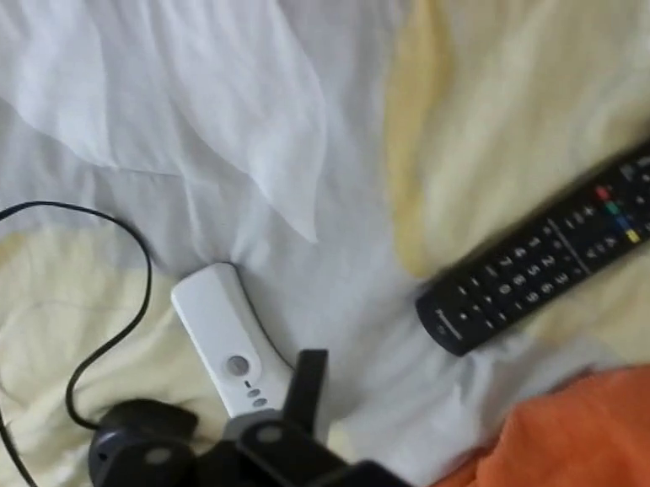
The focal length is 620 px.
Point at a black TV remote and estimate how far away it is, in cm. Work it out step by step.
Pixel: (589, 227)
Edges: (562, 195), (608, 264)
Span in pixels = √((608 − 562)² + (264 − 195)²) = 83 px
Actual span ≈ 5.1 cm
Depth = focal length × actual span ÷ span in pixels = 620 × 5.1 ÷ 83 = 38.1 cm
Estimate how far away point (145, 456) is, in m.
0.11
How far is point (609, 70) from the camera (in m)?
0.34
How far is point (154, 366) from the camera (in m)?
0.46
